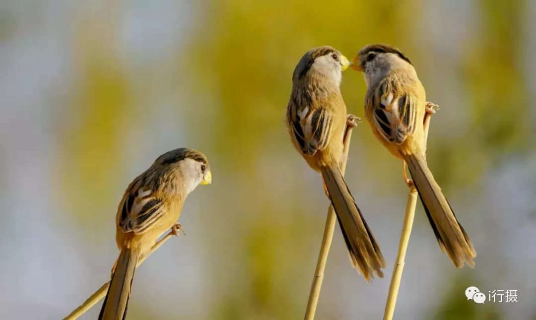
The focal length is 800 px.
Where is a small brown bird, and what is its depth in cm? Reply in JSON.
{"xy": [327, 146], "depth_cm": 60.3}
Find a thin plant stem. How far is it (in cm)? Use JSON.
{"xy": [404, 241], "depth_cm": 57.6}
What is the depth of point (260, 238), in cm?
75.1
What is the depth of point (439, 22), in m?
0.759
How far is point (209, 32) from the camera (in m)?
0.757
